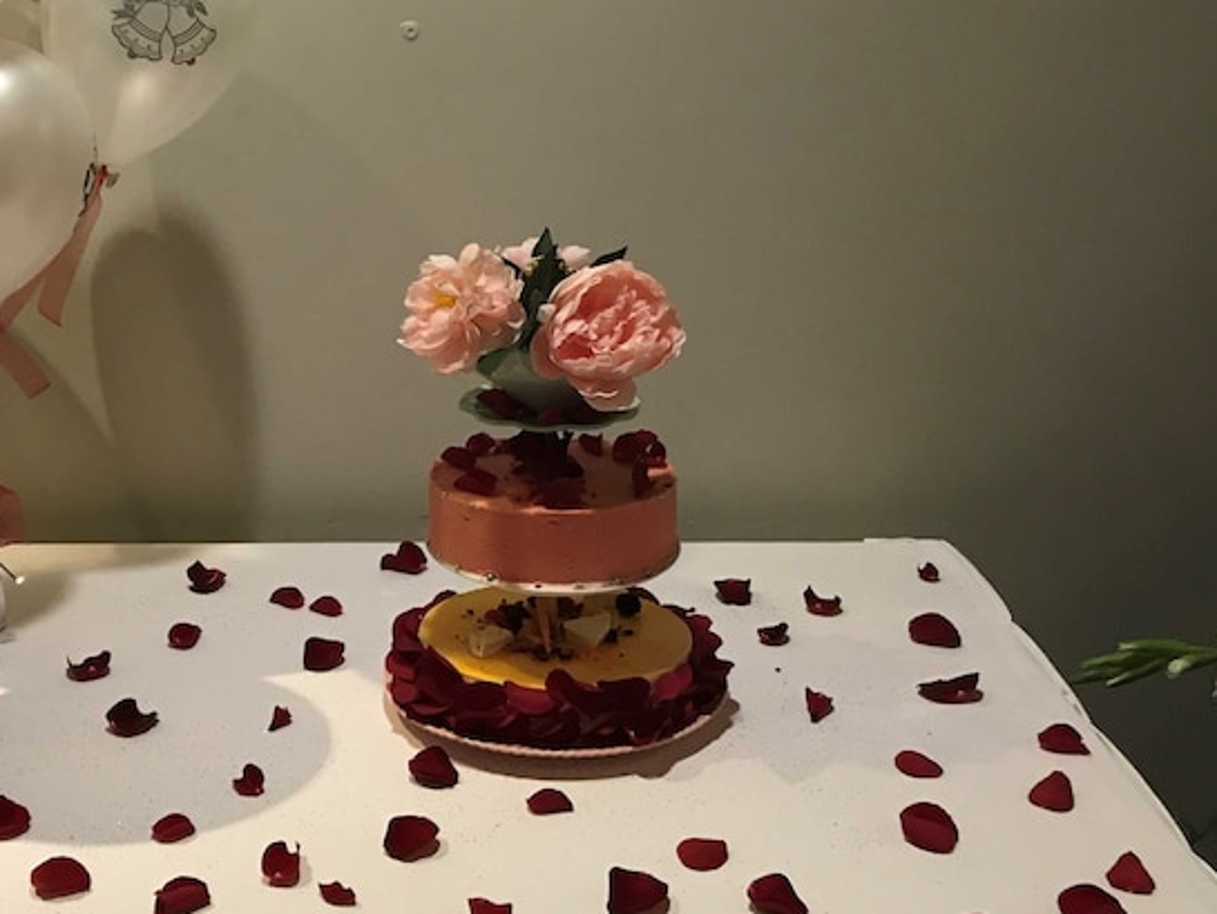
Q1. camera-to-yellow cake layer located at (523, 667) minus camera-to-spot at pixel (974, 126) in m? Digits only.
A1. -0.44

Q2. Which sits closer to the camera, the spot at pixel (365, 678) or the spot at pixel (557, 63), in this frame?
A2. spot at pixel (365, 678)

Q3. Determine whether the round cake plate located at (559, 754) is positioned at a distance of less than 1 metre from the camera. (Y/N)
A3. N.

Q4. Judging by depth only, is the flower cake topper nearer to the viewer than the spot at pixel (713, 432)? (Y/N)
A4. Y.

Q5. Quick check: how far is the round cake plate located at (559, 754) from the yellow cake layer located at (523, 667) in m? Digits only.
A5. 0.10

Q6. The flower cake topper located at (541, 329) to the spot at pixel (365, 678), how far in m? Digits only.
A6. 0.44

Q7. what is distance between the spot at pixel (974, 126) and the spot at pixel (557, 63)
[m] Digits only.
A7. 0.50

